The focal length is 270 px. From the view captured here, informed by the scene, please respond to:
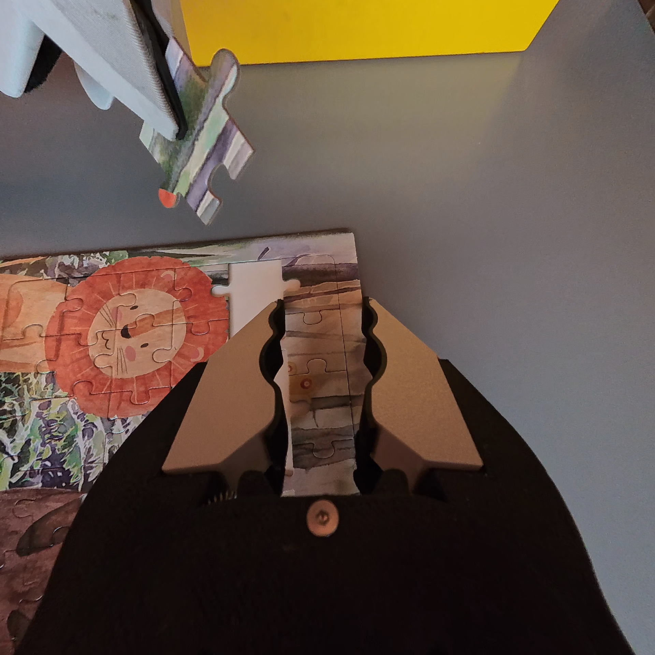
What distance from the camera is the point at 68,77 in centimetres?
19.9

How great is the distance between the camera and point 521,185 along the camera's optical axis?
0.565 ft

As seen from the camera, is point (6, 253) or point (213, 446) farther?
point (6, 253)

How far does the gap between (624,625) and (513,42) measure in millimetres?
338

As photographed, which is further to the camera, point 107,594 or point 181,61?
point 181,61

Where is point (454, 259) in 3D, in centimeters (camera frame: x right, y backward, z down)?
(7.5, -16.2, -4.0)

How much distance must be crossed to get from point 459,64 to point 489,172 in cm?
9.3

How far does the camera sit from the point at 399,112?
0.615ft

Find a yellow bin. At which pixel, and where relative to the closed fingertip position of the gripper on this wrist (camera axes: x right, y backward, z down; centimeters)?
(354, 28), offset (2.0, -2.9, -18.5)

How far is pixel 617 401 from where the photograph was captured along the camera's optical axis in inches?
5.56

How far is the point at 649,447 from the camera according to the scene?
5.35 inches

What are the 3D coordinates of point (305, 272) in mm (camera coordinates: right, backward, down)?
(-13, -161, -32)

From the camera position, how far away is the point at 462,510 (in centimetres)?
5.5

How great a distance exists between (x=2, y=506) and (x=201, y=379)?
5.73 inches

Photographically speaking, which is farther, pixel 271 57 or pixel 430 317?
pixel 271 57

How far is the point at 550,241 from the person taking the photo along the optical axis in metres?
0.163

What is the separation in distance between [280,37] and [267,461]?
0.258 m

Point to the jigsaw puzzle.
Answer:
[124,336]

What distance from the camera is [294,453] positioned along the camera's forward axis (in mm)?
138
